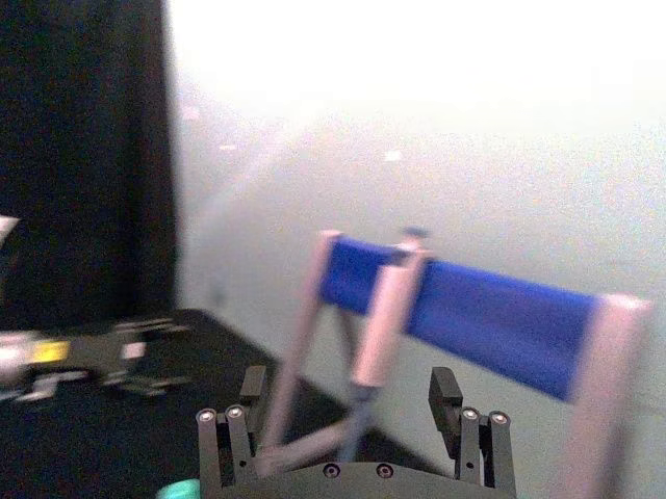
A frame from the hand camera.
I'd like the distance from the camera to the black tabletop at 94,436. Roughly 49.6 centimetres.
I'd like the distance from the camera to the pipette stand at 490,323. Roughly 29.7 centimetres.
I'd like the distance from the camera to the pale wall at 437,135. Roughly 46.2 centimetres.
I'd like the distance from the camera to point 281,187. Roughly 70.0 centimetres.
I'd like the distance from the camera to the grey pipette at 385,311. Roughly 33.3 centimetres.
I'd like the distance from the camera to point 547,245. Roughly 37.9 centimetres.
